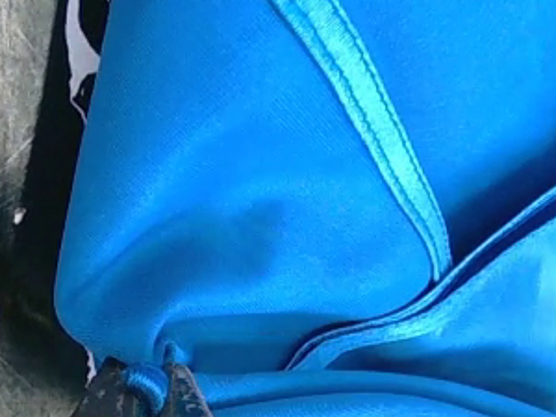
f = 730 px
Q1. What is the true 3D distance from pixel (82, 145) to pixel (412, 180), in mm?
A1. 82

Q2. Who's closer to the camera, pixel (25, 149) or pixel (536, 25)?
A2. pixel (25, 149)

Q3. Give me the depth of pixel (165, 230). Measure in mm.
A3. 141

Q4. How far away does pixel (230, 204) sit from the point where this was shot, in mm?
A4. 149

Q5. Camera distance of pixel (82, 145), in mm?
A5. 129

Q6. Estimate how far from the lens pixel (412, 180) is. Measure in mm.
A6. 178

